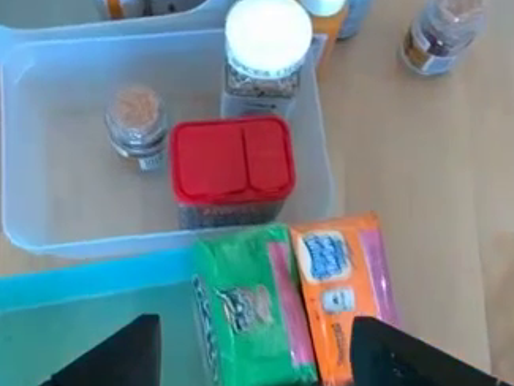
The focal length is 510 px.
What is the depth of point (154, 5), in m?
0.336
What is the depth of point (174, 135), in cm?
27.6
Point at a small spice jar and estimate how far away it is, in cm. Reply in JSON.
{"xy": [138, 122], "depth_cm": 30.1}
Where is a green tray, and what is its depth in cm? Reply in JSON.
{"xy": [27, 350], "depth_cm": 33.0}
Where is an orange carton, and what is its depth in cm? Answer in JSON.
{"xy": [340, 293], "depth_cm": 21.5}
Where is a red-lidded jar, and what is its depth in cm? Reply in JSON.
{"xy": [231, 166], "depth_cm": 27.2}
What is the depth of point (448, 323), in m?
0.343
